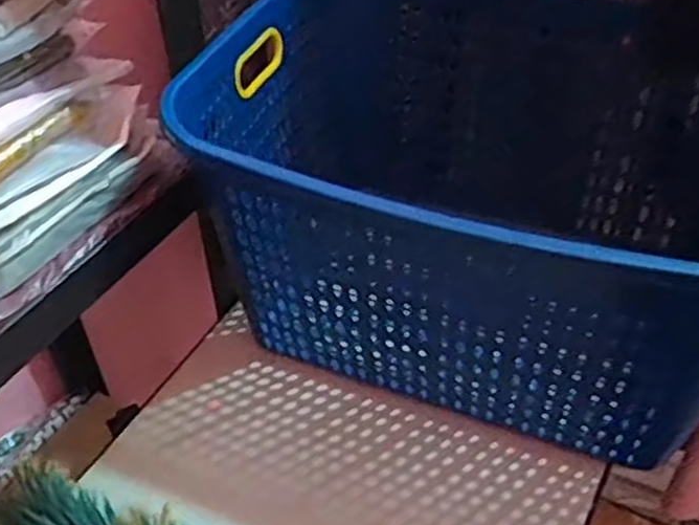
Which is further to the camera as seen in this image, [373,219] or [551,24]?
[551,24]

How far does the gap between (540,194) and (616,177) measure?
95 millimetres

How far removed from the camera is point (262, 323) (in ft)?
2.693

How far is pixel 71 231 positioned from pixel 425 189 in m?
0.483

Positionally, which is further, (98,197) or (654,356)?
(98,197)

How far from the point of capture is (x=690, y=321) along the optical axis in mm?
560

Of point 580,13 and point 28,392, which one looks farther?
point 28,392

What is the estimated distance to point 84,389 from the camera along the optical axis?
1.338 m

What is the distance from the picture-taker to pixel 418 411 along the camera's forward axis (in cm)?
80.3

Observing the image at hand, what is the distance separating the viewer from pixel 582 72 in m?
0.855

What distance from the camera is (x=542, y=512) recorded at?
719 millimetres

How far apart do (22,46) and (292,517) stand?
1.601 ft

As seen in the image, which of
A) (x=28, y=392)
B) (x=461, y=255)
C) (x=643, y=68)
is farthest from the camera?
(x=28, y=392)

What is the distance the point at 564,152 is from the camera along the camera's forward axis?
94.4cm

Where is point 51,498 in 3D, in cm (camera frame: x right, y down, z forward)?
(-25.8, 20.4, 65.5)

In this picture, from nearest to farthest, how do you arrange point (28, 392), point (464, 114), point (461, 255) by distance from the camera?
point (461, 255)
point (464, 114)
point (28, 392)

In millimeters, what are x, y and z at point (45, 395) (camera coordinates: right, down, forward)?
(-526, 230, 1316)

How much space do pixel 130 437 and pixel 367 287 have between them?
32.3 centimetres

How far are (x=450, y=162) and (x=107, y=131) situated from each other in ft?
1.455

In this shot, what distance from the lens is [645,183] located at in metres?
0.926

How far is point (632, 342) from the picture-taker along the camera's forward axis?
0.600 metres

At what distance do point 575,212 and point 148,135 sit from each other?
531 mm

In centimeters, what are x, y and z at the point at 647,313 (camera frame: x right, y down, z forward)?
(20.8, 3.7, 56.7)
